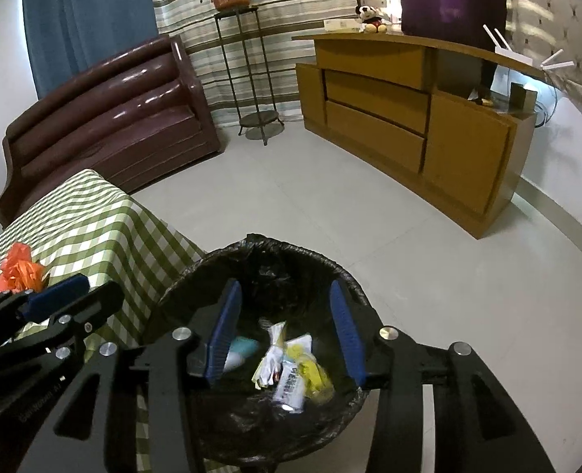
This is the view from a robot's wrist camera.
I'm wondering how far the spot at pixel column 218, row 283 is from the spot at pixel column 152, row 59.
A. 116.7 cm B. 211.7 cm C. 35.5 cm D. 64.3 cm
B. 211.7 cm

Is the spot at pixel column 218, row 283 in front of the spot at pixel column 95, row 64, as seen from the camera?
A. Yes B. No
A. Yes

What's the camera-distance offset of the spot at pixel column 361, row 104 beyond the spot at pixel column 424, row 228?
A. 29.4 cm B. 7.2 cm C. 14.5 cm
C. 14.5 cm

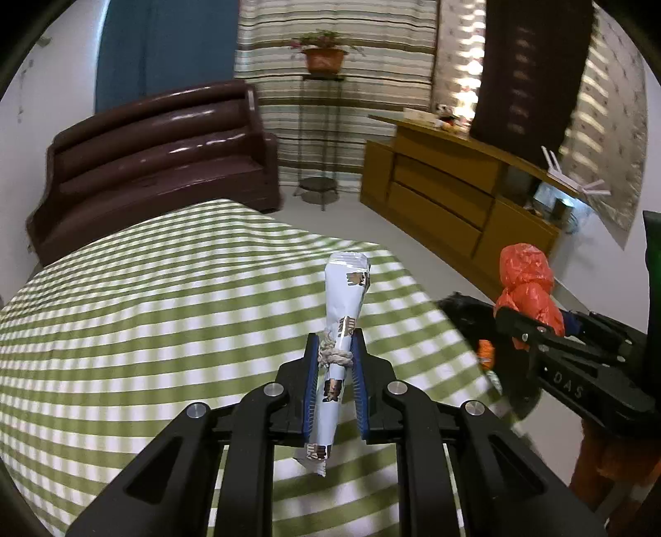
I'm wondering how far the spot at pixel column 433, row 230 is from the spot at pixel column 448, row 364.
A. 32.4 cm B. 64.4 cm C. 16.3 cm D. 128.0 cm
D. 128.0 cm

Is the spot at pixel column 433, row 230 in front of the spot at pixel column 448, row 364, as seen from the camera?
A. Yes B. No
B. No

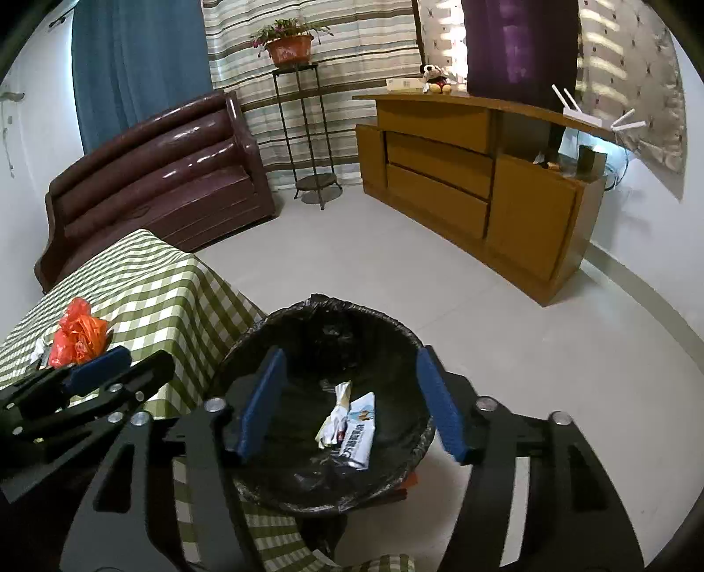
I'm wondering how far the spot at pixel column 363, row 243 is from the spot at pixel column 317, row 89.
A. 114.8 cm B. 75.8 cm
A. 114.8 cm

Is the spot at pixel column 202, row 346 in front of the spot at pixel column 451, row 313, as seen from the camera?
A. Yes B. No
A. Yes

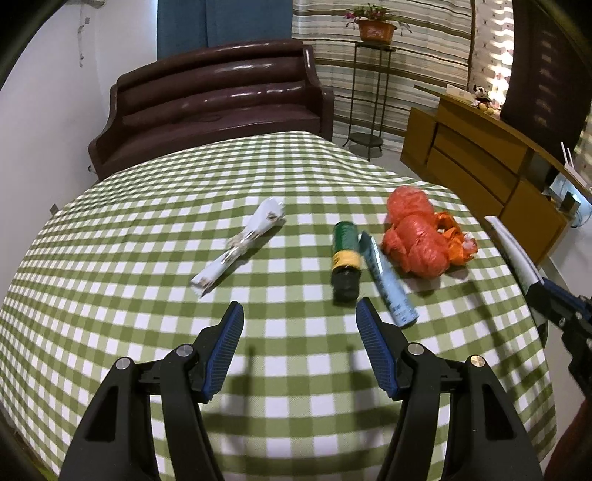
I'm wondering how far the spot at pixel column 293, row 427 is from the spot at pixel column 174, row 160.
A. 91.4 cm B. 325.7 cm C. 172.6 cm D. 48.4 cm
D. 48.4 cm

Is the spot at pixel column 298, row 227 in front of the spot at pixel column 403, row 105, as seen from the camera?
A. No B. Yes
B. Yes

